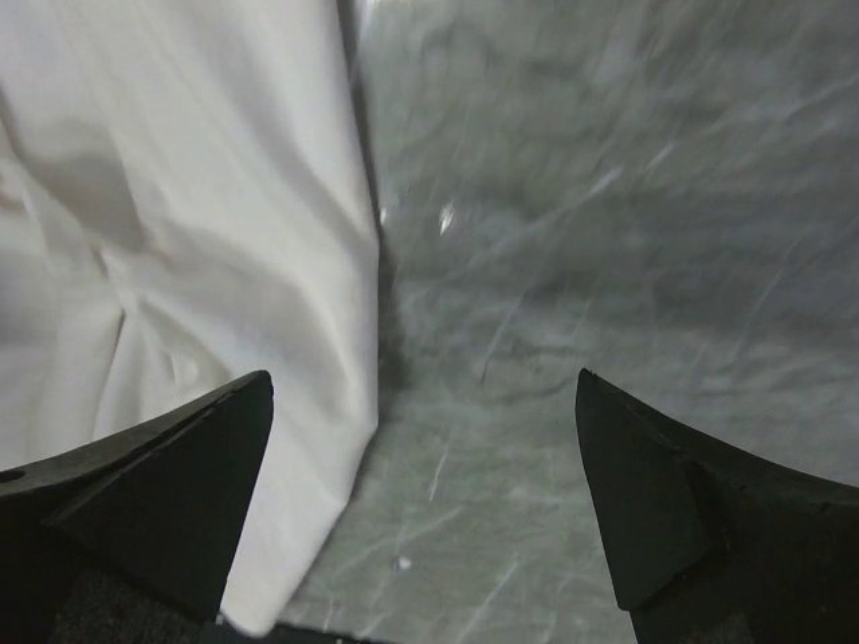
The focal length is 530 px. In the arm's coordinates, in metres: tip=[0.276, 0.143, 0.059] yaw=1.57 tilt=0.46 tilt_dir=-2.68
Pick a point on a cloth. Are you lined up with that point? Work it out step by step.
Cloth: at (189, 244)
Spot straight below the gripper: (453, 315)
Error right in the image ~ -0.100 m
Error up in the image ~ 0.020 m
Image right, in the arm's axes = (cos(yaw), sin(yaw)) = (cos(1.57), sin(1.57)) = (0.001, 1.000)
Image up, in the arm's axes = (-sin(yaw), cos(yaw)) = (-1.000, 0.001)
Move = error right * image right + error up * image up = -0.100 * (0.001, 1.000) + 0.020 * (-1.000, 0.001) = (-0.020, -0.100) m
Target = tip + move = (0.276, 0.143) + (-0.020, -0.100) = (0.256, 0.043) m
Distance to move = sqrt((-0.020)**2 + (-0.100)**2) = 0.102 m
Lined up (within 0.02 m)? 0.102 >= 0.02, so no
